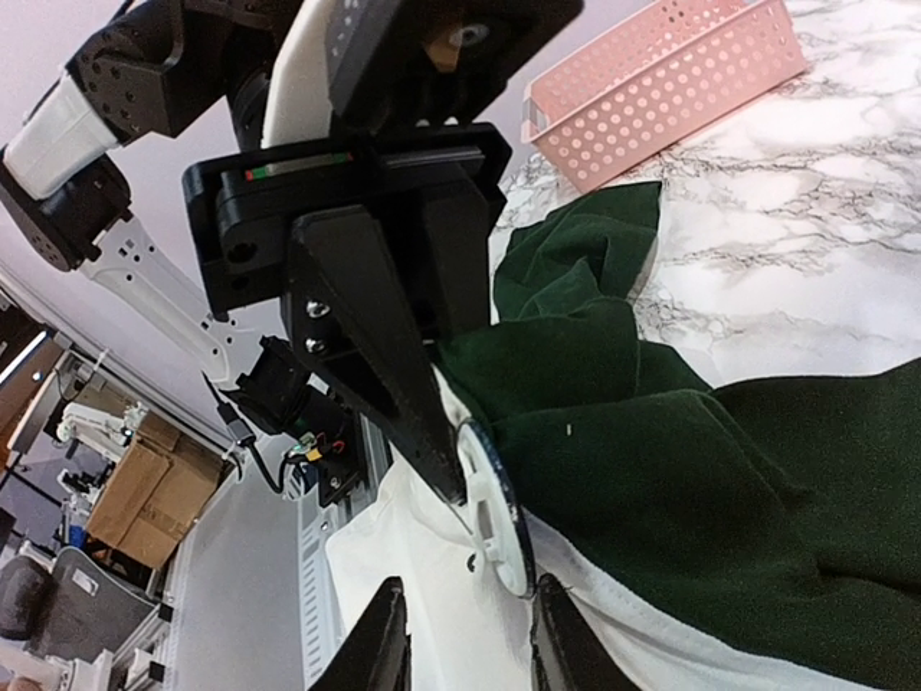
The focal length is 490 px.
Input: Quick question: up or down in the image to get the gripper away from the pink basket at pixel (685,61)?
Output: down
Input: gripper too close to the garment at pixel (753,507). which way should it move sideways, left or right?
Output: left
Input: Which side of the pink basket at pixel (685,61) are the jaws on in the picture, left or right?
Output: left
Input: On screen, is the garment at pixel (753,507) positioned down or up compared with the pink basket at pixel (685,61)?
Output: down
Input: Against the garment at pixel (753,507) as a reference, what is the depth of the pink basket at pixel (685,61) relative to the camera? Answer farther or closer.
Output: farther
